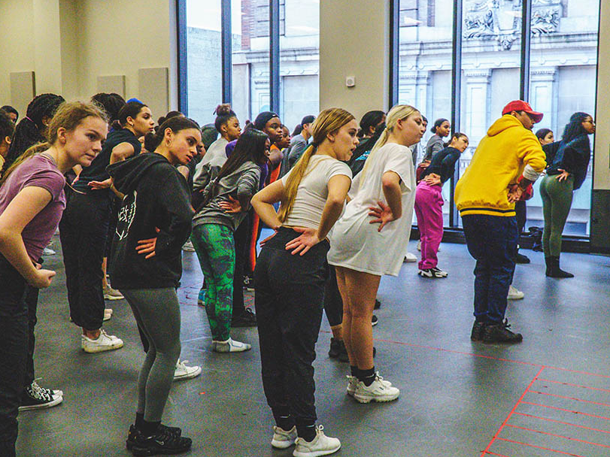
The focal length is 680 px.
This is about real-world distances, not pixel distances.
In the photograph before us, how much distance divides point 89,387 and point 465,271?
4492 mm

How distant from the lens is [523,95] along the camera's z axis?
29.3 feet

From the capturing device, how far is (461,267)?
24.6 ft

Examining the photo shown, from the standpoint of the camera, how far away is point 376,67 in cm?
968

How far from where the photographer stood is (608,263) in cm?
767

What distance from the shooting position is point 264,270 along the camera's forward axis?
9.35 feet

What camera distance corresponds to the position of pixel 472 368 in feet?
13.5

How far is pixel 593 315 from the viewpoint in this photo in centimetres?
538

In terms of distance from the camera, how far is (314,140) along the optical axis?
9.87 ft

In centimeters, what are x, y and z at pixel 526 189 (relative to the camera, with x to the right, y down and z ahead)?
(161, -28, 489)

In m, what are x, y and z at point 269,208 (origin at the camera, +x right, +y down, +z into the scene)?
(-0.16, -0.09, 3.10)

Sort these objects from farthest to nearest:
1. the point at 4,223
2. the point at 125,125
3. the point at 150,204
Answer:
the point at 125,125 → the point at 150,204 → the point at 4,223

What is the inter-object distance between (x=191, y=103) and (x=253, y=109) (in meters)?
1.23

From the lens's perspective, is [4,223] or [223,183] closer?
[4,223]

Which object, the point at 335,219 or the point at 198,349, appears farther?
the point at 198,349

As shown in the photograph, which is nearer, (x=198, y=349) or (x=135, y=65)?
(x=198, y=349)

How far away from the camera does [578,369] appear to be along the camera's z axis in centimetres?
409

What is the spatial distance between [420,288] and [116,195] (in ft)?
10.4

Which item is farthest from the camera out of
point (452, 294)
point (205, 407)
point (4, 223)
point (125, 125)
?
point (452, 294)

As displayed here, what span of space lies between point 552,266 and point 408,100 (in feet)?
13.0

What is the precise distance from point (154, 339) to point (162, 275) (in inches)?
10.9

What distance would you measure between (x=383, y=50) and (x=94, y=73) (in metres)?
5.70

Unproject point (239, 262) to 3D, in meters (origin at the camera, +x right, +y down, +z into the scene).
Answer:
(-0.50, 0.26, 5.23)
